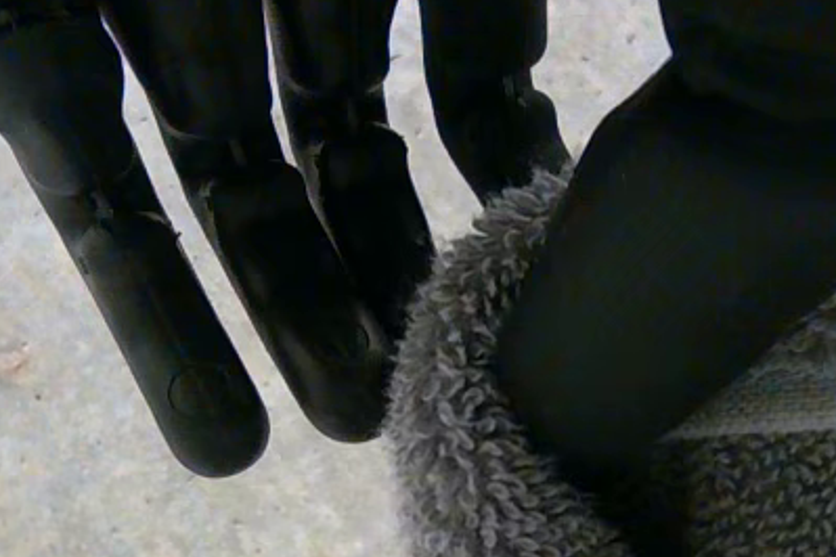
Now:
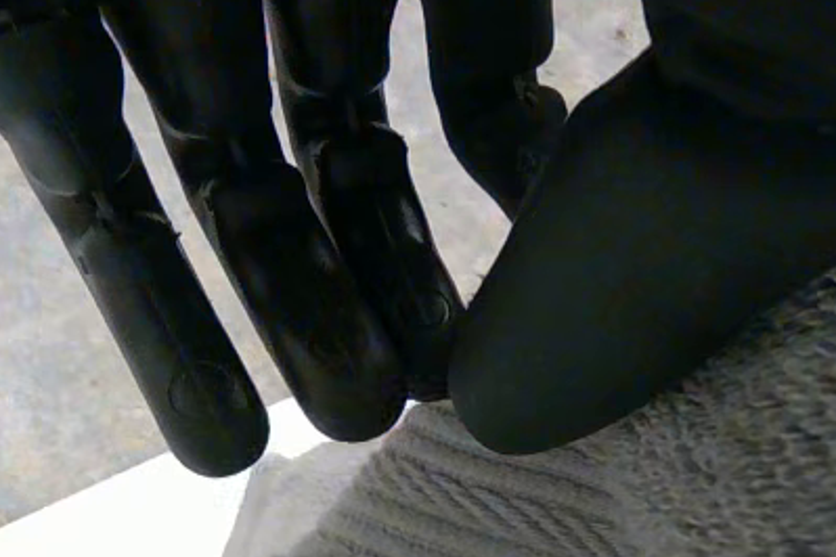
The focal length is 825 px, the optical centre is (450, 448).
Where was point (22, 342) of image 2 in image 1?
out of view
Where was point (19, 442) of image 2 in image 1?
out of view
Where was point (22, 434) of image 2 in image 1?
out of view
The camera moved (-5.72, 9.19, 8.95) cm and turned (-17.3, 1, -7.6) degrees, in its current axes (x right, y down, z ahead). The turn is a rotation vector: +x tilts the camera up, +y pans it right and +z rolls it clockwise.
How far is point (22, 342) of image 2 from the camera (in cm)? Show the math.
Match in image 1: out of view, so can't triangulate
Depth ~ 56.6 cm
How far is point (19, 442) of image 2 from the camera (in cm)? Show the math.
Match in image 1: out of view, so can't triangulate
Depth ~ 58.0 cm
